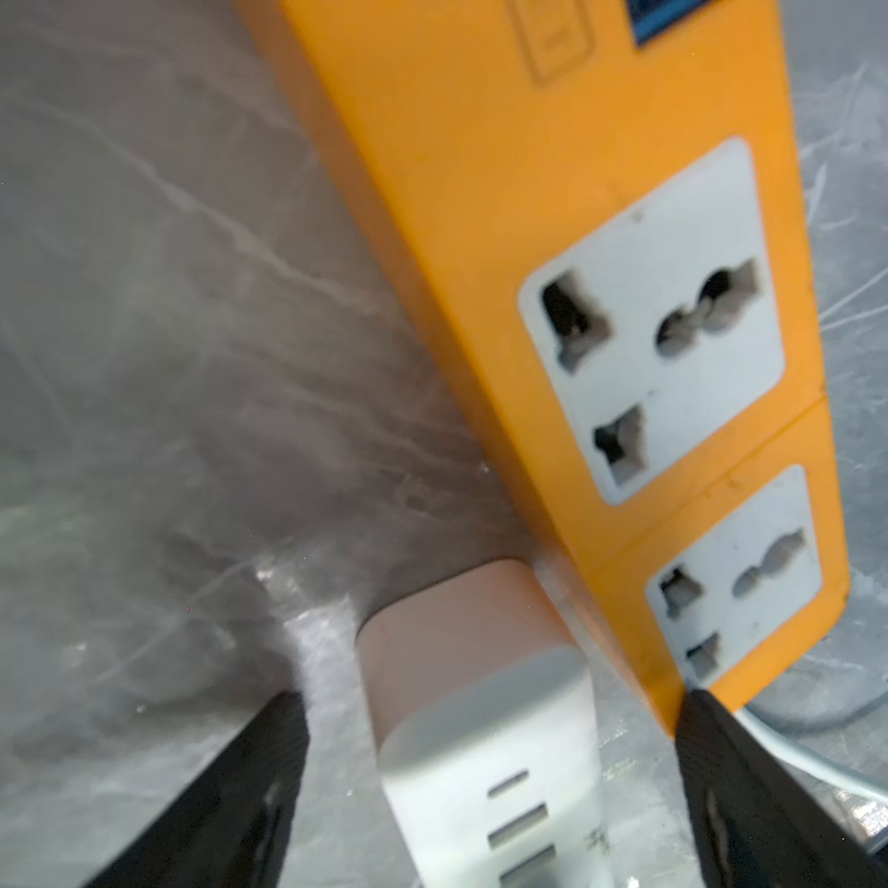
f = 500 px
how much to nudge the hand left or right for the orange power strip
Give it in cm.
right 0.6 centimetres

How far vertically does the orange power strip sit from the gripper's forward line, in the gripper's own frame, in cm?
up 9.0 centimetres

